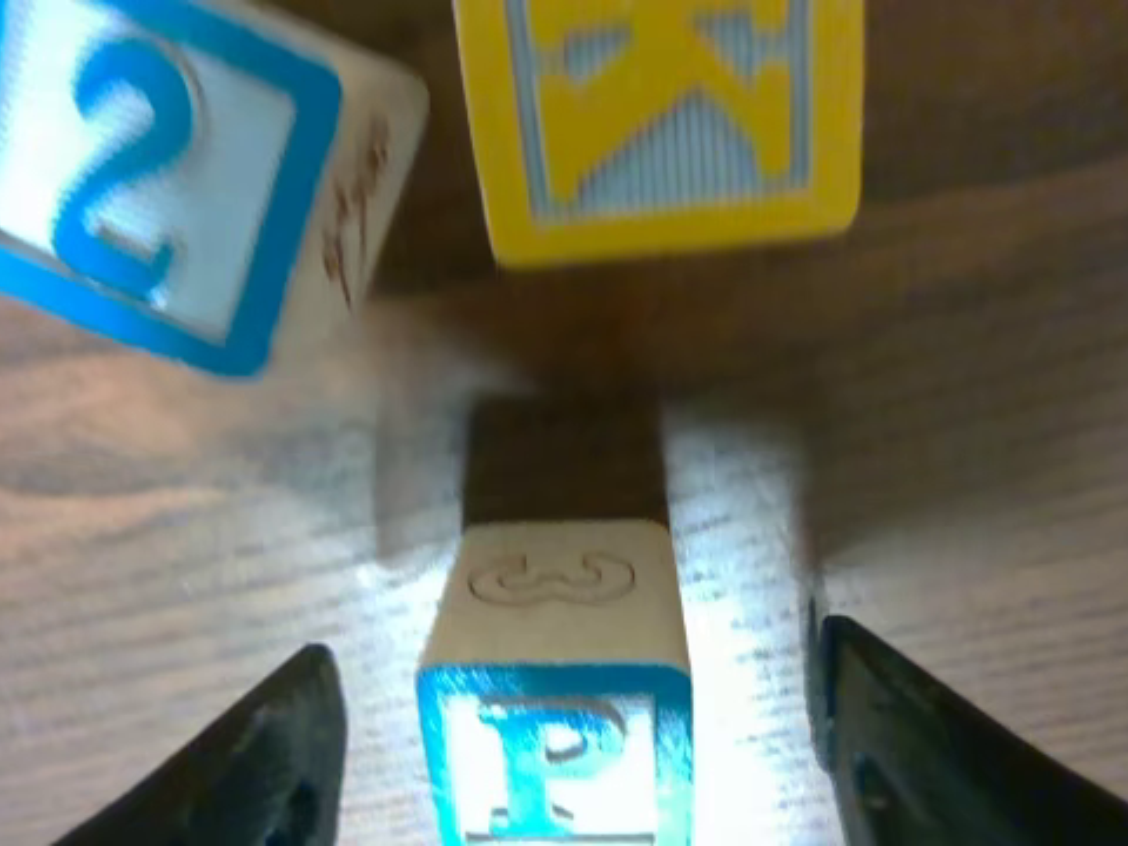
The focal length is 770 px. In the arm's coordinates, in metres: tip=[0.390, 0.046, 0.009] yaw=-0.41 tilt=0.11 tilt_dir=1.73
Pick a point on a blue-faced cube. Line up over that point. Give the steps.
Blue-faced cube: at (555, 656)
Going straight down, the gripper lands at: (555, 699)
Gap right in the picture ≈ 0.001 m
Gap up in the picture ≈ 0.015 m
Picture right, in the arm's axes = (cos(yaw), sin(yaw)) = (cos(-0.41), sin(-0.41)) = (0.917, -0.399)
Picture up, in the arm's axes = (-sin(yaw), cos(yaw)) = (0.399, 0.917)
Move = gap right × picture right + gap up × picture up = 0.001 × (0.917, -0.399) + 0.015 × (0.399, 0.917) = (0.007, 0.013) m
Goal = tip + move = (0.390, 0.046) + (0.007, 0.013) = (0.397, 0.059) m
Length of the move = √(0.007² + 0.013²) = 0.015 m
Lined up to begin with (within 0.02 m)? 0.015 < 0.02, so yes
